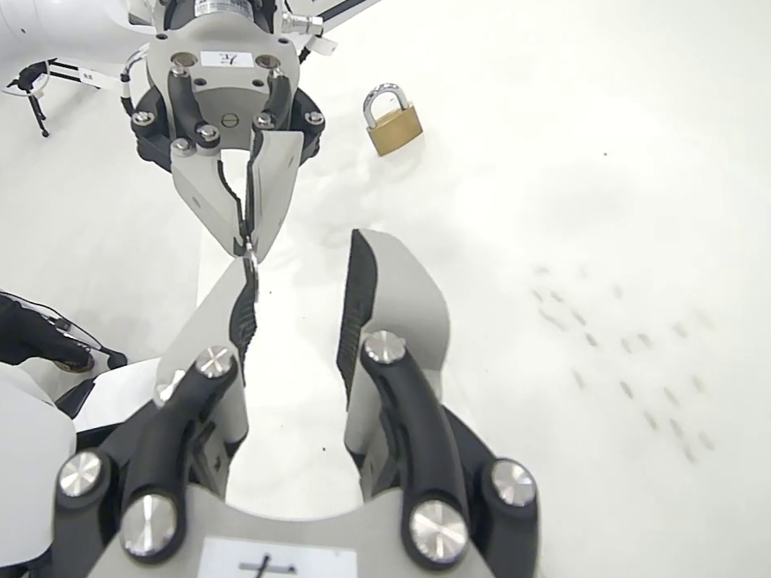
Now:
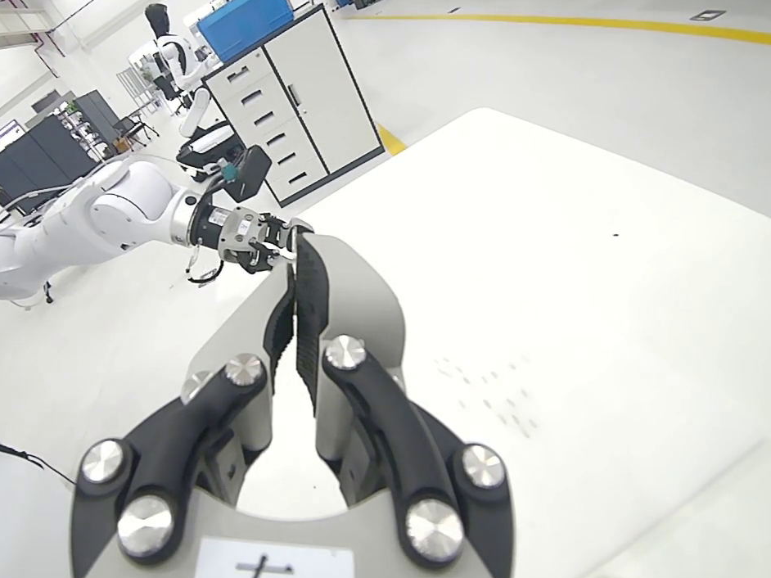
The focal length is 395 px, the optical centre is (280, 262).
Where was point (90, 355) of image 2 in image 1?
[93, 199]
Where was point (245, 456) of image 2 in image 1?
on the gripper
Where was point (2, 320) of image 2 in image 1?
[5, 157]
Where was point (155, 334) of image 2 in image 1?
[158, 181]
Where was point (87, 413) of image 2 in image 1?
[93, 257]
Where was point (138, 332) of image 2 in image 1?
[141, 178]
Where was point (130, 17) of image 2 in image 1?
out of view
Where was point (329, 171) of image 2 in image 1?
out of view
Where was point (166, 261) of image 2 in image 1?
hidden
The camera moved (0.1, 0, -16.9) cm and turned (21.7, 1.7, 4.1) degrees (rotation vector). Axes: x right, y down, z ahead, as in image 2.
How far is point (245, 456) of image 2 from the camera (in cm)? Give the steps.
In image 1: it moves with the camera, so can't triangulate
Depth ≈ 8.7 cm
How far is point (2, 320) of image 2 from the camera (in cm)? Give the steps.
In image 1: (5, 157)
Lens distortion: too large to triangulate
Depth ≈ 418.9 cm
